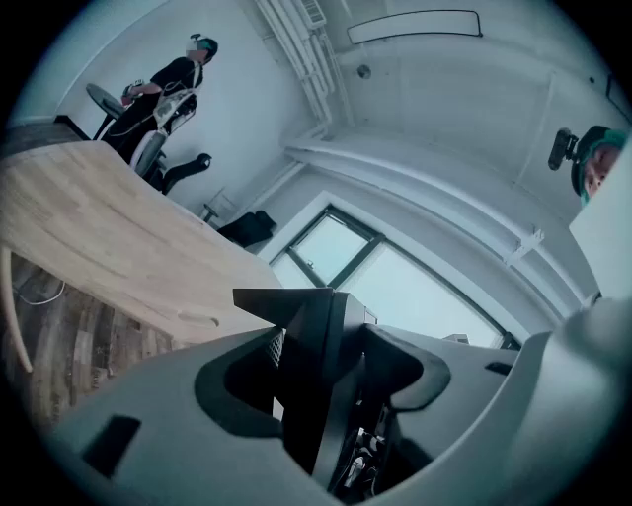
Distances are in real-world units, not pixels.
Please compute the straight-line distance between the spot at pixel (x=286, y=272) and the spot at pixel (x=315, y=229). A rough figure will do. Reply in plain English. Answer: Taking depth into account, the spot at pixel (x=286, y=272) and the spot at pixel (x=315, y=229) are 72 cm apart.
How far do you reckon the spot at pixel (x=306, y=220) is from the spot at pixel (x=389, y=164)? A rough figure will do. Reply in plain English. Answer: The spot at pixel (x=389, y=164) lies at a distance from the spot at pixel (x=306, y=220) of about 128 cm.
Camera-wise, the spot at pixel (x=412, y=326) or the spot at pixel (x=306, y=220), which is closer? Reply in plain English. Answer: Comparing the spot at pixel (x=412, y=326) with the spot at pixel (x=306, y=220), the nearer to the camera is the spot at pixel (x=412, y=326).
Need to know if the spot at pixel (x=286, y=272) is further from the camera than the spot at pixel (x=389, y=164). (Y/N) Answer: Y
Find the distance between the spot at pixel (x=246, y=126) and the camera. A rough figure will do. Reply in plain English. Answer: The spot at pixel (x=246, y=126) has a depth from the camera of 163 cm.
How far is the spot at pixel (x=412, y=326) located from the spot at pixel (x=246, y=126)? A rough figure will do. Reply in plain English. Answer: The vector from the spot at pixel (x=412, y=326) to the spot at pixel (x=246, y=126) has a length of 321 cm.
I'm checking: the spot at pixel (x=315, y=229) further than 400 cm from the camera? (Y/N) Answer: N
